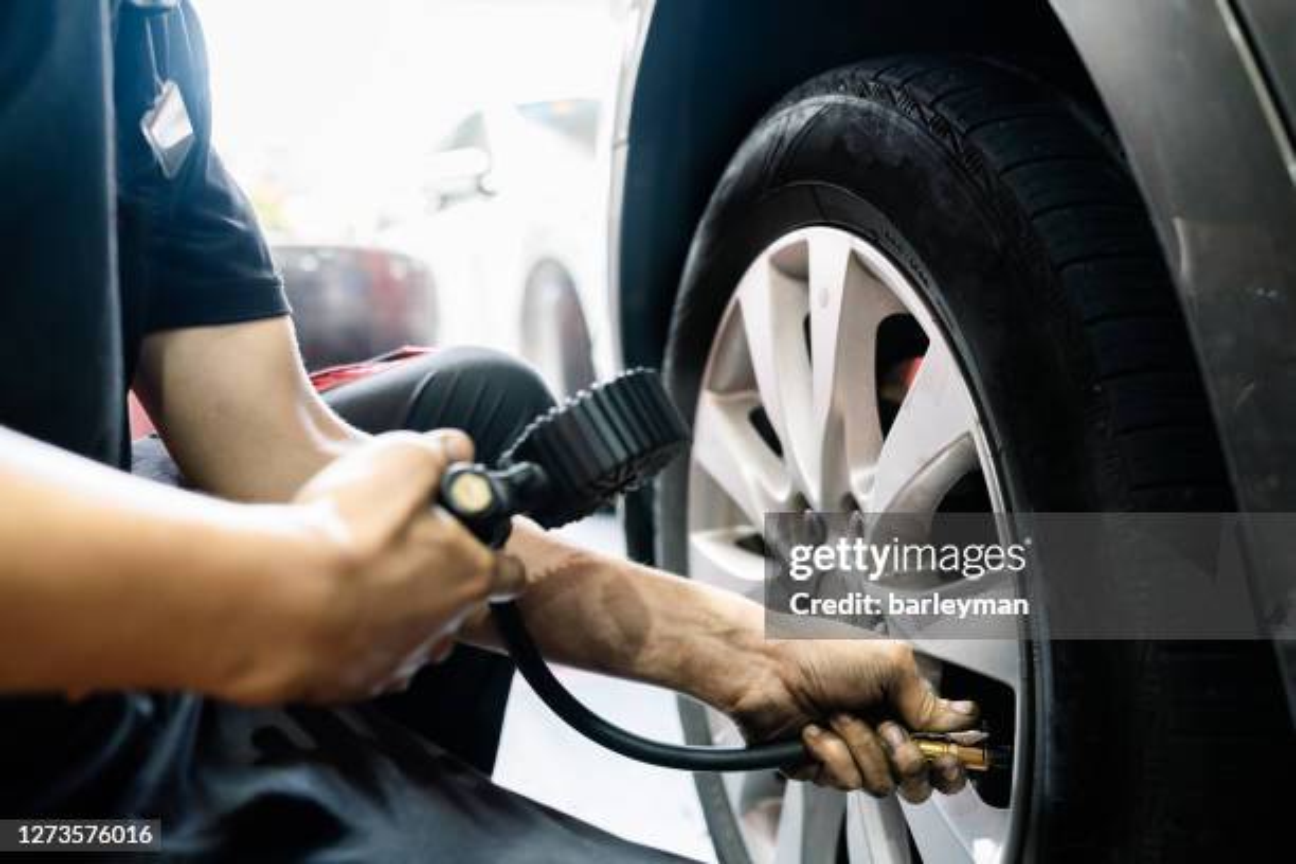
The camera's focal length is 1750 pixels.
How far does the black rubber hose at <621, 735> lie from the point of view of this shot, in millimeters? 962
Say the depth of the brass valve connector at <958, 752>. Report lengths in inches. 40.4
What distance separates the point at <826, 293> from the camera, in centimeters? 120.4
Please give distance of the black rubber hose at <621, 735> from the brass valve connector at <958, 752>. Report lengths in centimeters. 20.7
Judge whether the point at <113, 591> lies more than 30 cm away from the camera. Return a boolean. True
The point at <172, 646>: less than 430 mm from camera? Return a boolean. False
